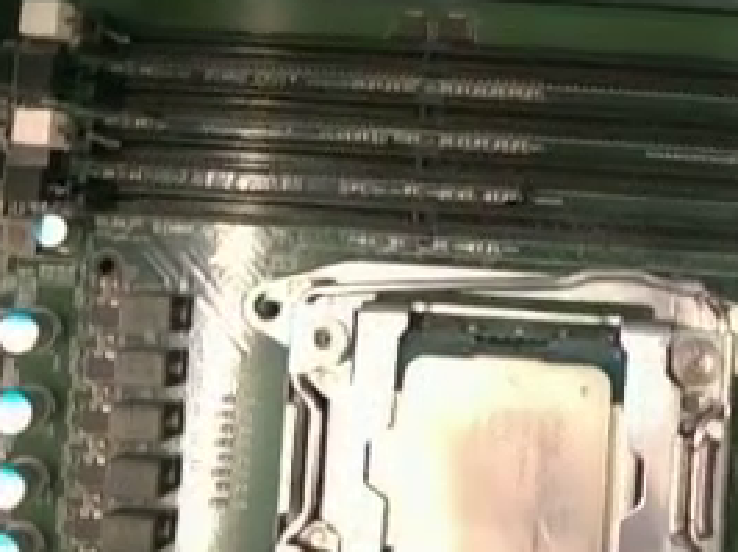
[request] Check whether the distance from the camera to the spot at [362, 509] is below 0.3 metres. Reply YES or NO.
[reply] YES
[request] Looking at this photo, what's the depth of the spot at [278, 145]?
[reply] 0.215 metres
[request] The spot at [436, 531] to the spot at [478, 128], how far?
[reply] 0.076 metres
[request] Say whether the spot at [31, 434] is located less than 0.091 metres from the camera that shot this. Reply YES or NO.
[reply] NO
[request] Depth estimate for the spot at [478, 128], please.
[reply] 0.210 metres
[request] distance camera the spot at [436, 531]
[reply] 0.202 metres
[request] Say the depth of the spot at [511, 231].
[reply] 0.208 metres
